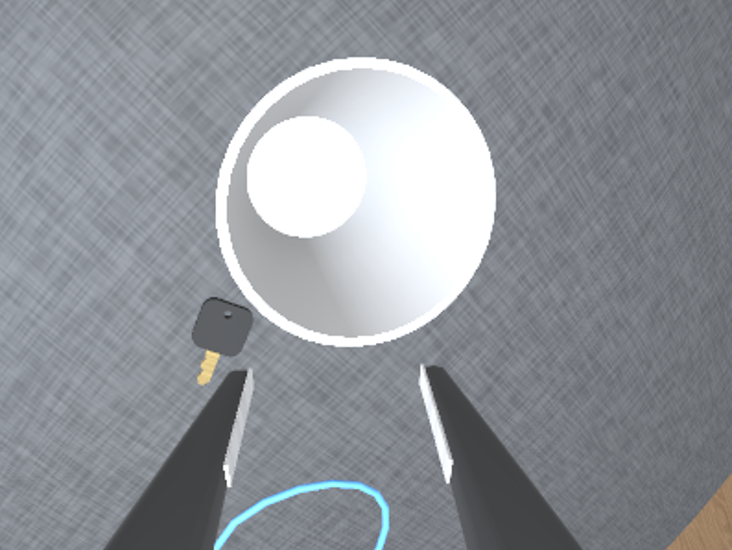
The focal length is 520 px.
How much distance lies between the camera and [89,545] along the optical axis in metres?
0.246

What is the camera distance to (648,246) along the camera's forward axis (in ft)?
1.012

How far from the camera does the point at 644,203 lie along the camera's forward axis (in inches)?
11.70

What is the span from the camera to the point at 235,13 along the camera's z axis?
0.645 ft

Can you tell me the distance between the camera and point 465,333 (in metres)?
0.279

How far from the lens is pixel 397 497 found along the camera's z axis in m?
0.301

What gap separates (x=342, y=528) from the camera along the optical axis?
0.295m

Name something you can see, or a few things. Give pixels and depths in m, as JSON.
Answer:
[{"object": "cup", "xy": [354, 202], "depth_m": 0.234}, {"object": "key", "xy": [220, 333], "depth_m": 0.232}]

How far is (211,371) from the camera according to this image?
0.236 m
